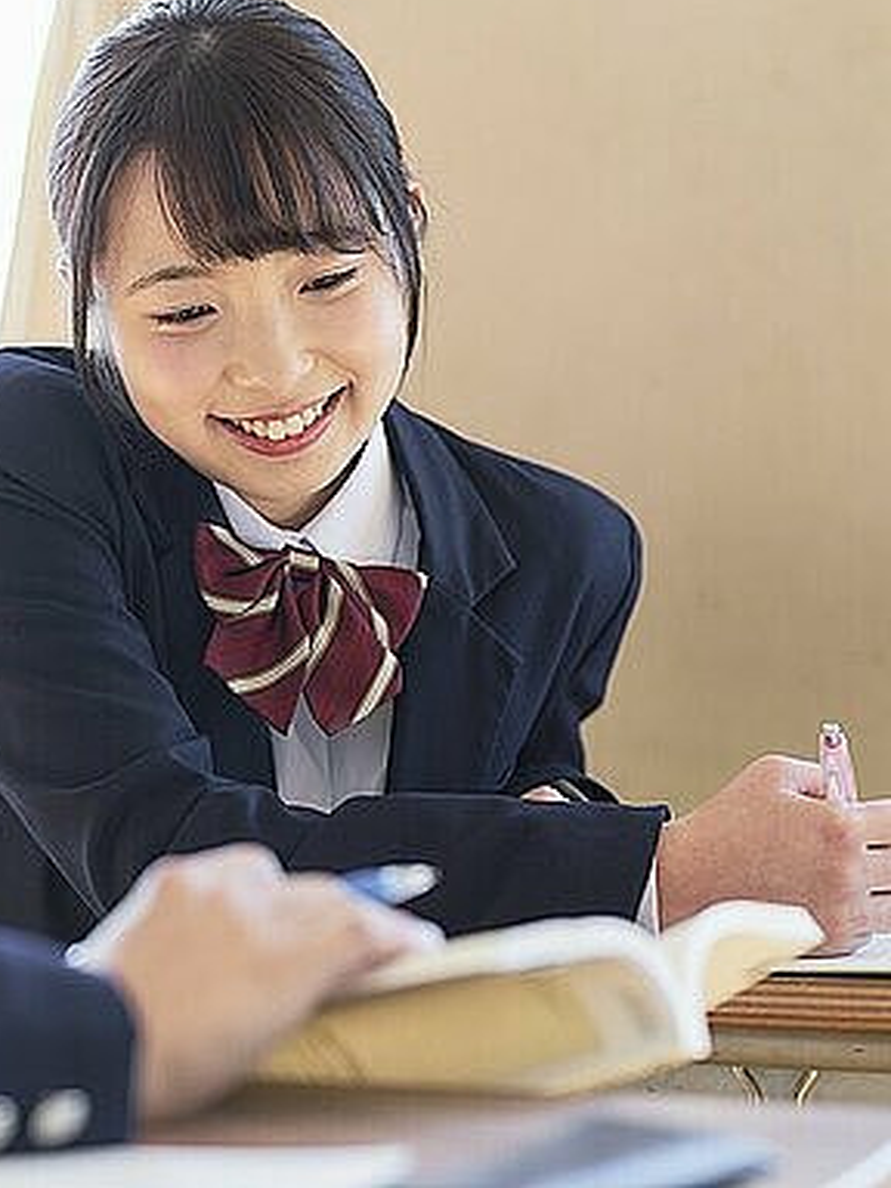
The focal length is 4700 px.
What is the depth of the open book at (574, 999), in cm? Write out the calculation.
Edge pixels: (257, 1080), (820, 933)
Real size ≈ 17.9 cm
Size in pixels = √((820 - 257)² + (1080 - 933)²) = 582 px
Depth = focal length × real size / size in pixels = 4700 × 17.9 / 582 = 144.6 cm
